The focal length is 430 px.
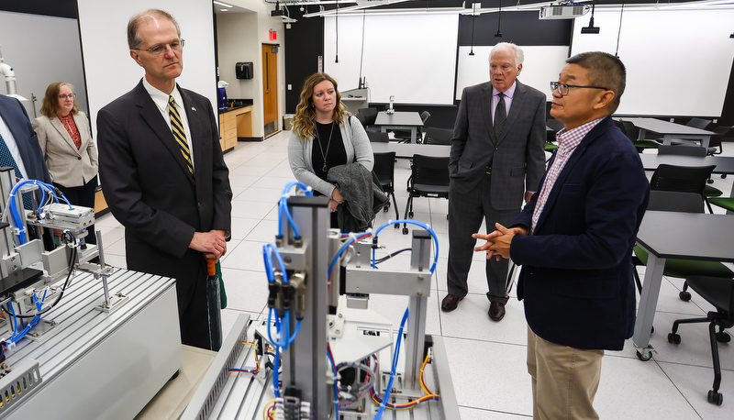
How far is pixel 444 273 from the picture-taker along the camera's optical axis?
363 cm

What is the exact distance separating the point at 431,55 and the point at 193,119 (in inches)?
362

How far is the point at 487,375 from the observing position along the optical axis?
2398mm

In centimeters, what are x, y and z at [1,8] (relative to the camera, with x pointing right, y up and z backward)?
(-291, 160, -344)

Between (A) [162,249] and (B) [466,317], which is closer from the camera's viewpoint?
(A) [162,249]

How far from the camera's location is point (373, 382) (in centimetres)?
102

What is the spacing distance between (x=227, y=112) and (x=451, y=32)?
5423 millimetres

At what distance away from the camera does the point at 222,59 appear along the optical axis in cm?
932

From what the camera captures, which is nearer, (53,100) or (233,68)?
(53,100)

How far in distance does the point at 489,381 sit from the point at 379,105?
9.04m

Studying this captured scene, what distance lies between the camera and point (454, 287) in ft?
10.00

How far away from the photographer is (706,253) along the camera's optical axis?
226 cm

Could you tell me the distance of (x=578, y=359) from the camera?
4.91 ft

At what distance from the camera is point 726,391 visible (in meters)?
2.31

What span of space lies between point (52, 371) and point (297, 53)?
35.7 feet

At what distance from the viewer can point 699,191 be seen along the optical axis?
157 inches

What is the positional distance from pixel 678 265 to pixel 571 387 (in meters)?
1.94

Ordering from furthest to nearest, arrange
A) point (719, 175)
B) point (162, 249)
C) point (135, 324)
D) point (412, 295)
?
1. point (719, 175)
2. point (162, 249)
3. point (135, 324)
4. point (412, 295)

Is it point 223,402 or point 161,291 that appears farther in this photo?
point 161,291

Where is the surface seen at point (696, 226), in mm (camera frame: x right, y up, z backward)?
(2038, -99, -2674)

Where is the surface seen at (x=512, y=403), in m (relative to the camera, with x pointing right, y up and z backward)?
(0.74, -0.98, -2.19)

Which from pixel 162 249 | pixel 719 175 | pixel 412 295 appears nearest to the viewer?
pixel 412 295

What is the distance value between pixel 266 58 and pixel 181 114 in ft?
29.0
